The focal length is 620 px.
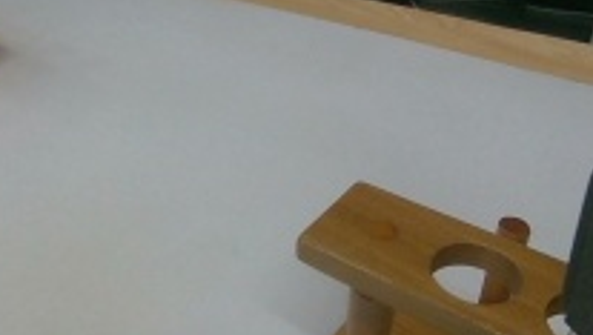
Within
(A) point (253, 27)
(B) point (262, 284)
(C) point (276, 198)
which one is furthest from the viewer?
(A) point (253, 27)

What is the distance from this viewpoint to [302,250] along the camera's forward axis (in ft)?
0.607

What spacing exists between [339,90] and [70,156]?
17.9 cm

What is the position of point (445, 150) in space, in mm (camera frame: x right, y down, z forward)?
(81, -10, 365)

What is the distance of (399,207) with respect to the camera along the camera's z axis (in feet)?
0.643

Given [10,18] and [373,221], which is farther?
[10,18]

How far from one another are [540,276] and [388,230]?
0.131ft

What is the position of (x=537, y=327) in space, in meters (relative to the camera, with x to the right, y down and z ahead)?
(0.056, 0.038, 0.160)

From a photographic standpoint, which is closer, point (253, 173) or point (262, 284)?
point (262, 284)

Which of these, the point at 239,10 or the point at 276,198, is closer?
the point at 276,198

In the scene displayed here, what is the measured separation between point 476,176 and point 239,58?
0.196 metres

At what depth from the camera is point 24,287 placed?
279 millimetres

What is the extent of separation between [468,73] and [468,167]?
0.343 ft

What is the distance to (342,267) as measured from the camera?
17.9 centimetres

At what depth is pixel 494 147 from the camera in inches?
14.42

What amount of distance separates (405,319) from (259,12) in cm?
33.9

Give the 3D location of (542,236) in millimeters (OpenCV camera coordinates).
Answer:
(112, 32, 310)

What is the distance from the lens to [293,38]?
48.2 cm

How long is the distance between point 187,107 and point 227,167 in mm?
75

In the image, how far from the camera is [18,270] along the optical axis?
28.8 centimetres

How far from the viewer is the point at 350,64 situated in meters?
0.447

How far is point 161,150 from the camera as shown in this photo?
1.204ft

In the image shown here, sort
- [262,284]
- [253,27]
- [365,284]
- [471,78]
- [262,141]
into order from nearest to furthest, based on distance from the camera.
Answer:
[365,284]
[262,284]
[262,141]
[471,78]
[253,27]
